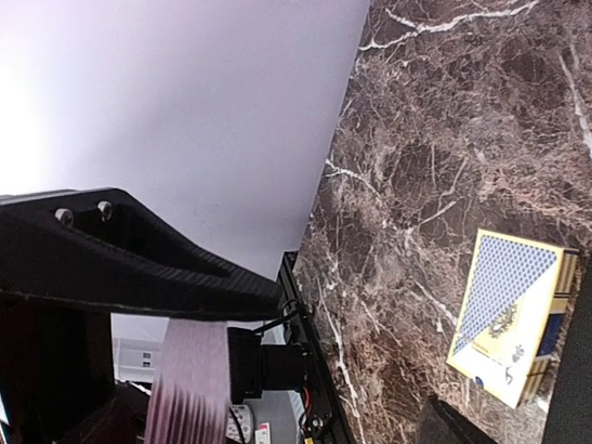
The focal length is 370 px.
Check which of the point at (169, 191) and the point at (97, 345) is farther from the camera.
The point at (169, 191) is further.
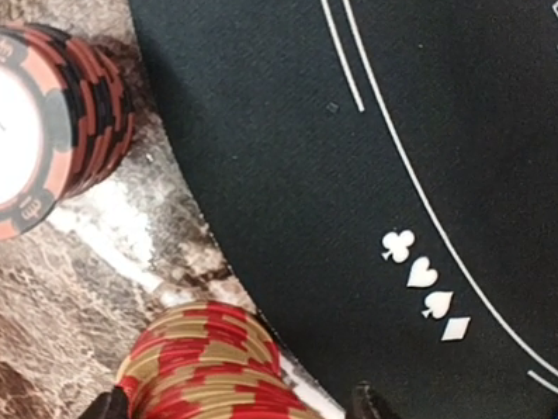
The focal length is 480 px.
Check which of the point at (470, 395) and the point at (395, 40) is farther from the camera.
The point at (470, 395) is further.
